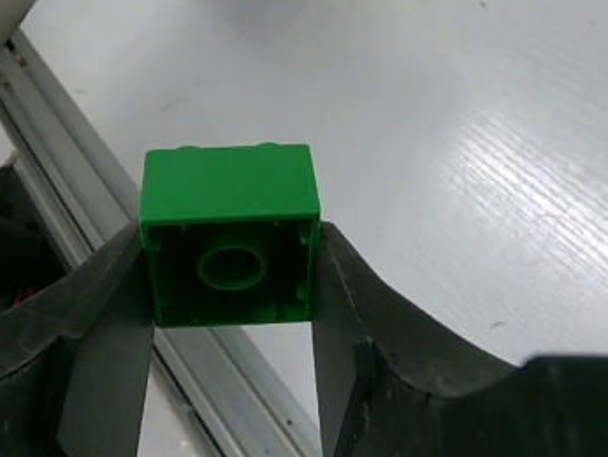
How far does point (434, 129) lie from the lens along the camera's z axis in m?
0.388

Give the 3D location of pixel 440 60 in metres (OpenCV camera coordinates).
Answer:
(0.079, -0.097, 0.396)

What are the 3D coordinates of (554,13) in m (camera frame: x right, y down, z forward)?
(0.134, -0.115, 0.364)

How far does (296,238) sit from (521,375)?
9.7 centimetres

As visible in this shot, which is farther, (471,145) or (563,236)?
(471,145)

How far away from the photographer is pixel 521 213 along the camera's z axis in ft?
1.157

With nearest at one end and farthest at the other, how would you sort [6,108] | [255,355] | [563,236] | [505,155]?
[563,236] → [505,155] → [255,355] → [6,108]

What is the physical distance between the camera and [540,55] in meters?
0.364

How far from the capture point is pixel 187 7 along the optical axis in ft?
1.747

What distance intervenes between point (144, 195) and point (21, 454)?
2.52 inches

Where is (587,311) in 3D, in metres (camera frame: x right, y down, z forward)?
(0.128, 0.037, 0.326)

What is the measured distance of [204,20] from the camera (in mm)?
518

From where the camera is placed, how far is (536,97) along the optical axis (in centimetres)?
36.0

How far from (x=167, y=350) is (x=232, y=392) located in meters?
0.063

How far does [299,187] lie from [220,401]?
33.4 cm

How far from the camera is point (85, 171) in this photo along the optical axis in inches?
22.01

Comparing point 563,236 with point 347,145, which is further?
point 347,145

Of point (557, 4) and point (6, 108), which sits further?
point (6, 108)

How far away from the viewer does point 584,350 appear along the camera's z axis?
1.064 ft

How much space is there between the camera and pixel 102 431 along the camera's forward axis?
3.83 inches

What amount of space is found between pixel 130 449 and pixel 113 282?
0.032 metres

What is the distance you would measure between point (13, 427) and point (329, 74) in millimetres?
395

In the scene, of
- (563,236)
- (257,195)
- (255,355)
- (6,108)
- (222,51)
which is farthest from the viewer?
(6,108)
